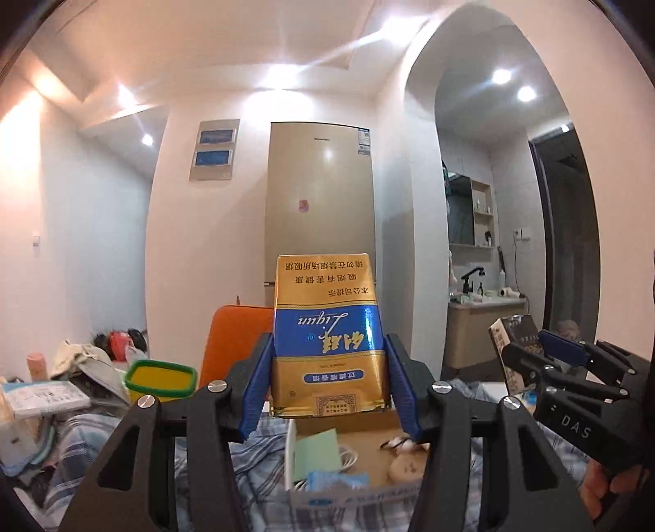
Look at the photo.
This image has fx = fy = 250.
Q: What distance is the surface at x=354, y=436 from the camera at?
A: 37 centimeters
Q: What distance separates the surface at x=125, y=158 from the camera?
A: 218 centimeters
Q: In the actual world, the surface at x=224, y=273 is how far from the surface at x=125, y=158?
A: 247 centimeters
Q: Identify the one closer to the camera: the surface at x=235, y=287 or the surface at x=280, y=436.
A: The surface at x=280, y=436
